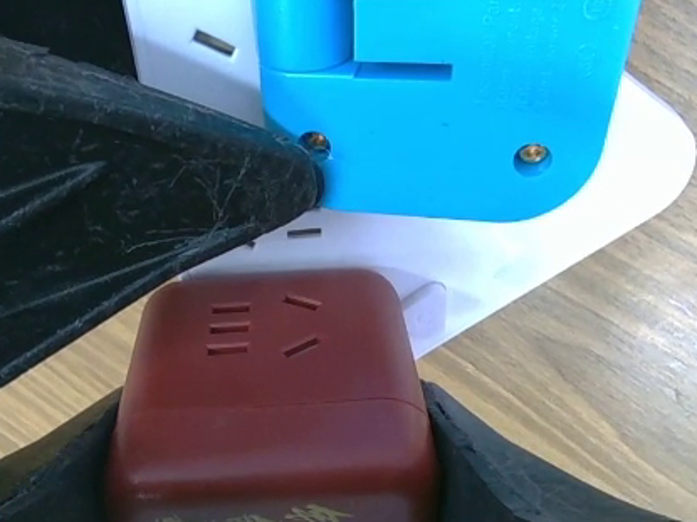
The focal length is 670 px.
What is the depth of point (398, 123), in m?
0.11
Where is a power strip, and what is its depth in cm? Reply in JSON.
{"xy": [457, 272], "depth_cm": 14.4}
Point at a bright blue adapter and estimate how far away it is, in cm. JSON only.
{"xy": [442, 42], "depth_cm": 9.6}
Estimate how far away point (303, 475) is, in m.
0.10
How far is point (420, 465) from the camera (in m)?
0.11
